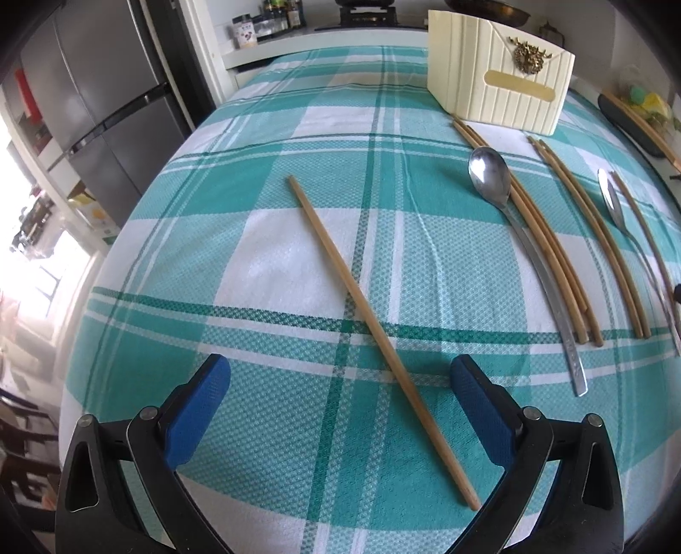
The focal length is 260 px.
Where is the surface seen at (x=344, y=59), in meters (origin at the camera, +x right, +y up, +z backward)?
(0.013, 0.460, -0.399)

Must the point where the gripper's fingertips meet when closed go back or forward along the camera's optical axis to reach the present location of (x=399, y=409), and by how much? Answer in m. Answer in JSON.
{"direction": "back", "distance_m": 0.028}

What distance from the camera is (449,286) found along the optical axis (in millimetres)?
130

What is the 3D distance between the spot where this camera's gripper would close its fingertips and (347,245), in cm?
5.9

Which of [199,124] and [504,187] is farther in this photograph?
[199,124]

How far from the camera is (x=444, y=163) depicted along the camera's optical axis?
18.2 cm

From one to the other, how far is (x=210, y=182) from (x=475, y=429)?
0.255 meters

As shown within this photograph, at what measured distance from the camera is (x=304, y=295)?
13.6cm

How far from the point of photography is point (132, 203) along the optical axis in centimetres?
93.3

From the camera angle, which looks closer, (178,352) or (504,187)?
(178,352)

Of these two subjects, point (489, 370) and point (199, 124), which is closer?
point (489, 370)

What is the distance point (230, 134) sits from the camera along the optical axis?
0.831ft

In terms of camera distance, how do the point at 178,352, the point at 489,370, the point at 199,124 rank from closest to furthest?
the point at 489,370
the point at 178,352
the point at 199,124

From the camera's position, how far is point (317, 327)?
12.7 cm

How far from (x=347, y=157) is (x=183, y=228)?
0.143 metres

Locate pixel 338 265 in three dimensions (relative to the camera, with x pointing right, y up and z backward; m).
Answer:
(0.000, 0.009, -0.143)

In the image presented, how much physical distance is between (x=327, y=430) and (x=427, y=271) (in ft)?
0.307

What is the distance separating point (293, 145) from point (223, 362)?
195 millimetres

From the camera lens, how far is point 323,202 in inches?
6.71

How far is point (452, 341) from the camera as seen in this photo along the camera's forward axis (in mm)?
115

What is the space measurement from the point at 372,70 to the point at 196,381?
1.586 ft

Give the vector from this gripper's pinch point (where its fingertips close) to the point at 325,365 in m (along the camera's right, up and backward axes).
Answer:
(-0.006, -0.003, 0.014)

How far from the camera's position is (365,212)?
161mm

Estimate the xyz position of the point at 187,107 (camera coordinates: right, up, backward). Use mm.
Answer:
(-440, 511, -548)

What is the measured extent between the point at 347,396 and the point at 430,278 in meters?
0.073

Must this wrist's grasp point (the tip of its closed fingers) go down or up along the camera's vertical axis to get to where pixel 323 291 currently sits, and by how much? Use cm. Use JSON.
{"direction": "up", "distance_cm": 3.0}

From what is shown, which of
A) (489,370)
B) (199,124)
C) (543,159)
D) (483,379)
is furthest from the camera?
(199,124)
